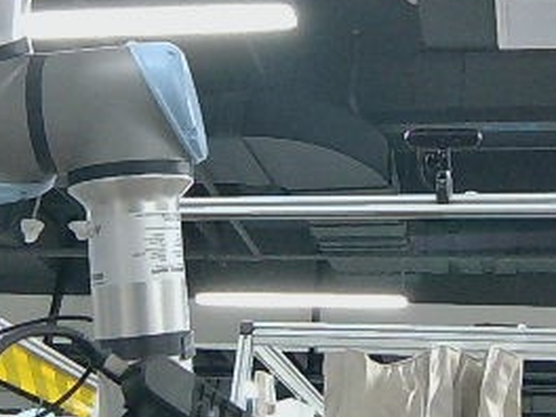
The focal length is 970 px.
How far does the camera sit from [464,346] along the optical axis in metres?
2.088

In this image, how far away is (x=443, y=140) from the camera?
1.559 meters

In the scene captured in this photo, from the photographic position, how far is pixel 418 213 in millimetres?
1551

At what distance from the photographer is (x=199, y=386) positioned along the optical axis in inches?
19.84

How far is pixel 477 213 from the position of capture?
1.529m

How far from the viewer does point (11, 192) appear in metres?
0.910

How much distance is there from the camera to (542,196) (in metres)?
1.492

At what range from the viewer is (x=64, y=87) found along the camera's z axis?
0.865 metres

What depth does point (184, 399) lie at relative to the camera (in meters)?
0.488
